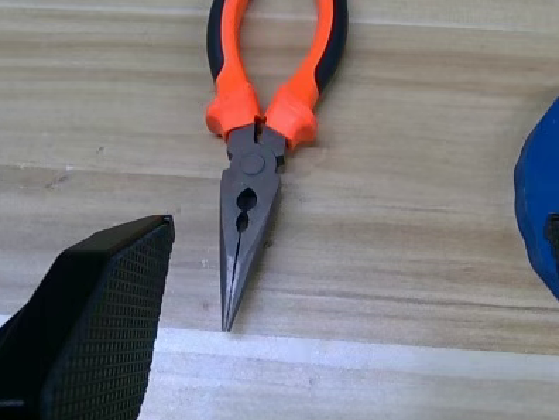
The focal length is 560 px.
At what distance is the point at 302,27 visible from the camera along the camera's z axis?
0.244 m

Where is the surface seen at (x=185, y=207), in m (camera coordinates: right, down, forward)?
(-0.035, -0.001, 0.213)

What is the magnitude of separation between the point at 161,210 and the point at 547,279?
14.3cm

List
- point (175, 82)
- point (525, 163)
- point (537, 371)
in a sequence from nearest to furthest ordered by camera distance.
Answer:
point (537, 371)
point (525, 163)
point (175, 82)

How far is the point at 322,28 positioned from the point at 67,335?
0.188 m

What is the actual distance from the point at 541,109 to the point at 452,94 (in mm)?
37

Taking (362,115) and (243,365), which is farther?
(362,115)

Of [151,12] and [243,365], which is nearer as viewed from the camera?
[243,365]

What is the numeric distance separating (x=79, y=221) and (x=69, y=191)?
0.014 m

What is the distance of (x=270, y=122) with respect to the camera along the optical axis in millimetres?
208

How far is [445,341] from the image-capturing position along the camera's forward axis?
0.191 m

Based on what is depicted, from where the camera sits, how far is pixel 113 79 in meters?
0.237

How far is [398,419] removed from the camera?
18.3 centimetres

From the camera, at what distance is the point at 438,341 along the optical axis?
0.191 m

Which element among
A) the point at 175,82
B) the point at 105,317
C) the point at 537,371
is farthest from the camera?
the point at 175,82

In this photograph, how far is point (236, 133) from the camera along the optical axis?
0.684ft

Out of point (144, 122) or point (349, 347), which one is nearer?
point (349, 347)

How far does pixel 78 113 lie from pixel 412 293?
0.151 meters

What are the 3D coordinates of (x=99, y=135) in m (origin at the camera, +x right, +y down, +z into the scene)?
(-0.072, -0.030, 0.227)

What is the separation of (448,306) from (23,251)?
15.5 centimetres

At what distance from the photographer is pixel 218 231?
208mm

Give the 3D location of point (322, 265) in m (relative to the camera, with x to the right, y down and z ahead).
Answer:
(0.016, 0.020, 0.202)

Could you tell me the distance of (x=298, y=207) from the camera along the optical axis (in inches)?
8.29
